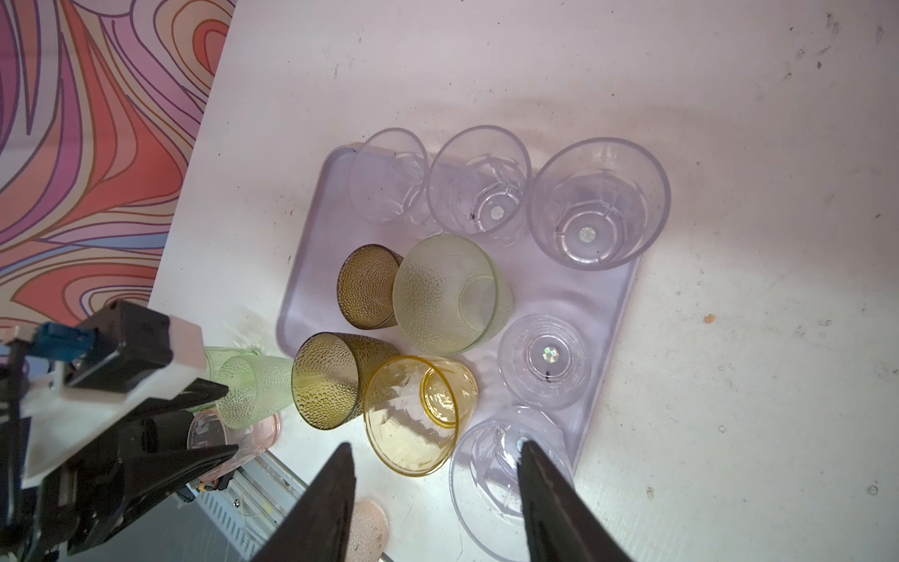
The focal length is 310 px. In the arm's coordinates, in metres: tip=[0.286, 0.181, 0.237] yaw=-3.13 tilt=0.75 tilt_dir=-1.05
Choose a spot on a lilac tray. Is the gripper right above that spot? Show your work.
Lilac tray: at (311, 273)
Spot straight below the gripper: (526, 377)
Offset right in the image: about -0.273 m
Offset up in the image: about 0.115 m
Image right, in the arm's axes = (cos(yaw), sin(yaw)) = (cos(-3.13), sin(-3.13)) = (-1.000, -0.012)
Image up, in the arm's axes = (-sin(yaw), cos(yaw)) = (0.012, -1.000)
Move = offset right * image right + offset up * image up = -0.273 * (-1.000, -0.012) + 0.115 * (0.012, -1.000) = (0.274, -0.112) m
Goal = tip + move = (0.286, 0.181) + (0.274, -0.112) = (0.560, 0.069) m
Distance to move = sqrt(0.274^2 + (-0.112)^2) = 0.296 m
Lined up (within 0.02 m)? 0.296 >= 0.02, so no
